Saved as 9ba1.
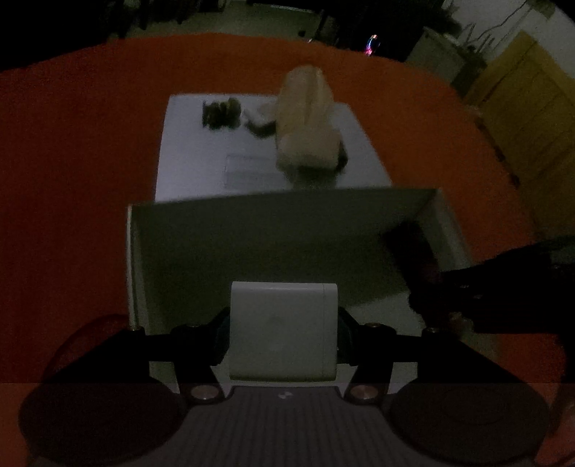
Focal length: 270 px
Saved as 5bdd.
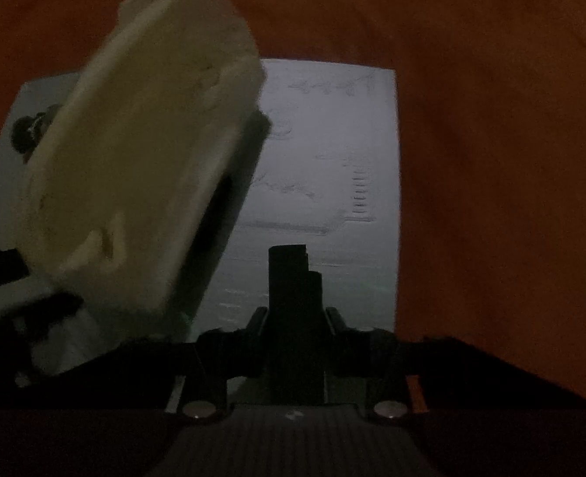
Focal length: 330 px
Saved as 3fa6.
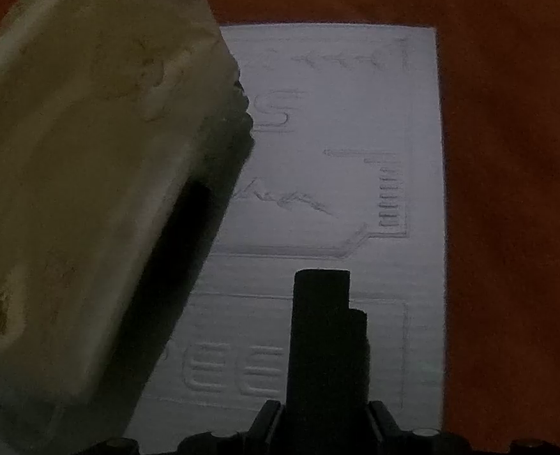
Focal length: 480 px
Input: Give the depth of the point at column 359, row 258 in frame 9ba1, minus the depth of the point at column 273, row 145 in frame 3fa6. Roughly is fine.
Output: 133 mm.
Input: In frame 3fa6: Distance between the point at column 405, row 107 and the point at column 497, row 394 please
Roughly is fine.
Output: 143 mm.
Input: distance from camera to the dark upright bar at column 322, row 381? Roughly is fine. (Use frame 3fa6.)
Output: 129 mm.
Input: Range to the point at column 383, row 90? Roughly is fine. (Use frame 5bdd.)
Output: 222 mm.
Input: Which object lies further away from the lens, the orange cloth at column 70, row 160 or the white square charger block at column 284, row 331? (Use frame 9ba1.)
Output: The orange cloth.
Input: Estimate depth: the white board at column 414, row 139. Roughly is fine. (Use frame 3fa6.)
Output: 209 mm.
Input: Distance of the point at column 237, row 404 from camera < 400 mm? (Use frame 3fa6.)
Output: Yes.
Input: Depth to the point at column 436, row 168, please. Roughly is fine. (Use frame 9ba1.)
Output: 546 mm.
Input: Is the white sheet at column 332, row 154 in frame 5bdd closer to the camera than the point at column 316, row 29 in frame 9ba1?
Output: Yes.
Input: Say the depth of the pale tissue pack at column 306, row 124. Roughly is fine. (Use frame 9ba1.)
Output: 351 mm.
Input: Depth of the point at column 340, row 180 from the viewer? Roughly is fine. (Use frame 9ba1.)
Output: 397 mm.
